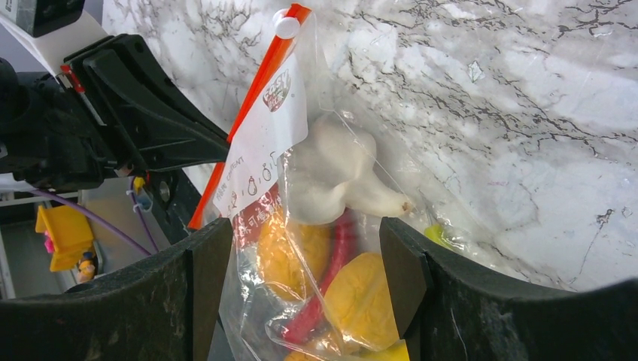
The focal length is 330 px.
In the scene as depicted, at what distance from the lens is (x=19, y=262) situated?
71.53 inches

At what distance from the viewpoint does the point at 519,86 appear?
0.174 metres

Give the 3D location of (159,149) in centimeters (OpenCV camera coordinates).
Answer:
(-14.0, -2.9, 28.2)

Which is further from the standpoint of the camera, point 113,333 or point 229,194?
point 229,194

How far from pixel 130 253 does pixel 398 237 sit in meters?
0.659

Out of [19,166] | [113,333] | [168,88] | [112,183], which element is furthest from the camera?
[112,183]

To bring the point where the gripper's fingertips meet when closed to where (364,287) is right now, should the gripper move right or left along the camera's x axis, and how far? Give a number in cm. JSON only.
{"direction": "right", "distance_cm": 3.4}

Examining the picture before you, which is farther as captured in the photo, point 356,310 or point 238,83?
point 238,83

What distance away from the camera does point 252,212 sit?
227mm

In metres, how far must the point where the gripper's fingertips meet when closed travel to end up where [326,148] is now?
0.083

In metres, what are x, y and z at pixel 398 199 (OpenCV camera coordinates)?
(0.051, 0.011, 0.216)

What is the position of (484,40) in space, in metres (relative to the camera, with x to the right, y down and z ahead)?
(0.091, -0.080, 0.182)

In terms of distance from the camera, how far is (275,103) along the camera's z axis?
0.634 feet

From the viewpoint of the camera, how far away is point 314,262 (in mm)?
224

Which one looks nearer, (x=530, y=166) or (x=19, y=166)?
(x=530, y=166)

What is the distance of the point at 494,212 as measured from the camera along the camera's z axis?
7.50 inches

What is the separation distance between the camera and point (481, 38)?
0.183 metres

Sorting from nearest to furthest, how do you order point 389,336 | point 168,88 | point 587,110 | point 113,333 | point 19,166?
point 113,333 < point 587,110 < point 389,336 < point 168,88 < point 19,166

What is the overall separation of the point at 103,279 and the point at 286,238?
14.7 centimetres

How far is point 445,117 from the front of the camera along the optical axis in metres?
0.202

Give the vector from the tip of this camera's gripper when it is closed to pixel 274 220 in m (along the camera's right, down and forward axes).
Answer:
(-0.025, 0.007, 0.070)

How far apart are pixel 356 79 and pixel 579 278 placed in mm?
182

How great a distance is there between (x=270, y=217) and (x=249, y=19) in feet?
0.667

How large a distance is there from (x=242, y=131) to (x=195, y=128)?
67mm

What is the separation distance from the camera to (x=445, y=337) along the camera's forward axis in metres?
0.077

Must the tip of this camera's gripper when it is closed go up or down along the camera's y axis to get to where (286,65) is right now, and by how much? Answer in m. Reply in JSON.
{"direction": "up", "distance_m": 0.084}

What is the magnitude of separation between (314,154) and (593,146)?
5.89 inches
